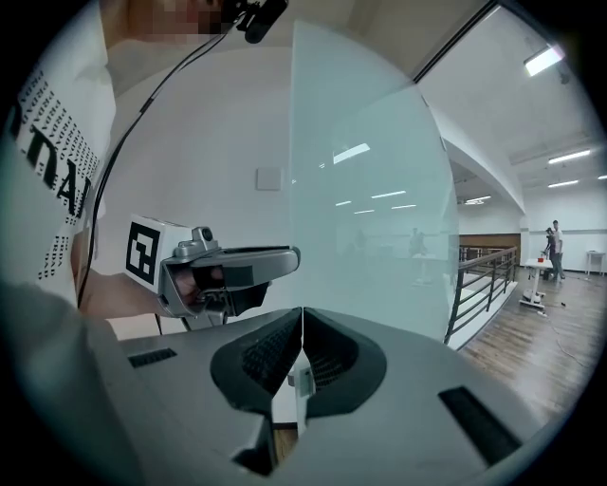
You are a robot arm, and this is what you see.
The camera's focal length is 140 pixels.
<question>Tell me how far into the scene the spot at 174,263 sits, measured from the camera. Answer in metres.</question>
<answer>About 0.103 m.</answer>
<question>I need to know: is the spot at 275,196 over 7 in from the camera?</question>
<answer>Yep.</answer>
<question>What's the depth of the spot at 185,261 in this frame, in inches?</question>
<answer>About 4.2 in.</answer>
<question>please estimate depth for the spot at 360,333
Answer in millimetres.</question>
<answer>About 65 mm.</answer>
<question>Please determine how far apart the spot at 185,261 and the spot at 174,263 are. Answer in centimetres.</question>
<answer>About 1.1 cm.</answer>
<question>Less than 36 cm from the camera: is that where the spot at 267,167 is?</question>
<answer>Nope.</answer>
